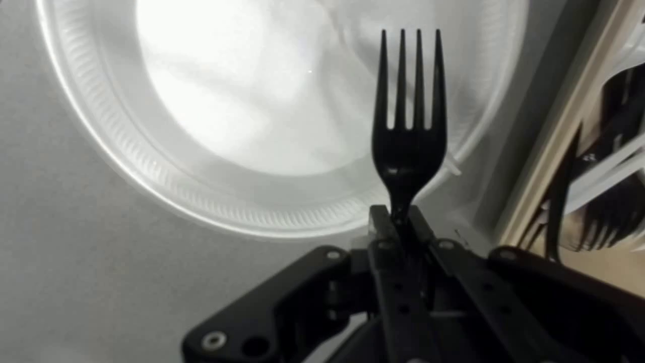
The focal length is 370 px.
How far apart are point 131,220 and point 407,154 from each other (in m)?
0.20

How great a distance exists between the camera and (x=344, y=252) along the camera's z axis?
0.12 meters

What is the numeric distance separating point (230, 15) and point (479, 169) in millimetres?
178

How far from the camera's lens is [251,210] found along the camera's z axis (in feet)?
0.76

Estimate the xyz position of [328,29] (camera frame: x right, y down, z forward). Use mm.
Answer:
(2, -81, 194)

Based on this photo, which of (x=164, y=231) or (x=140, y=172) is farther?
(x=164, y=231)

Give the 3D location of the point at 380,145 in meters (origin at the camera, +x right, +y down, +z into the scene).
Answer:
(0.023, -0.016, 0.157)

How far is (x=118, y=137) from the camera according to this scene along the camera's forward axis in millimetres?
200

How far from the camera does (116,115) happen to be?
19.9 cm

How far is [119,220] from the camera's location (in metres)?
0.25

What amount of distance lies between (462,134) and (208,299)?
230 millimetres

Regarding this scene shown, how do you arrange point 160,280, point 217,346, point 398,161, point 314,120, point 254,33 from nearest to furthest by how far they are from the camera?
point 217,346
point 398,161
point 254,33
point 314,120
point 160,280

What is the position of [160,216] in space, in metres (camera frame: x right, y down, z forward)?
(-0.113, 0.023, 0.253)

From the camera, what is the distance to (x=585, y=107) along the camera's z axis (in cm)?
17.1

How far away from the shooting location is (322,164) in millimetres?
234

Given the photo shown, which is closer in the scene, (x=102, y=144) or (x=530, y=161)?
(x=102, y=144)

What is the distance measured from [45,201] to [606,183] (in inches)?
13.95

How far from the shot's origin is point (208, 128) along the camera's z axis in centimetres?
21.8

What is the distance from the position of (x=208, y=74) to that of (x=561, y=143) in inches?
7.25

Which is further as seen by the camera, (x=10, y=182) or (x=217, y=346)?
(x=10, y=182)

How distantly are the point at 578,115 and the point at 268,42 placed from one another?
156 mm

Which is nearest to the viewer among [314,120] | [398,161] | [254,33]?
[398,161]

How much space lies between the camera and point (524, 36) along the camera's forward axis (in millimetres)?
203
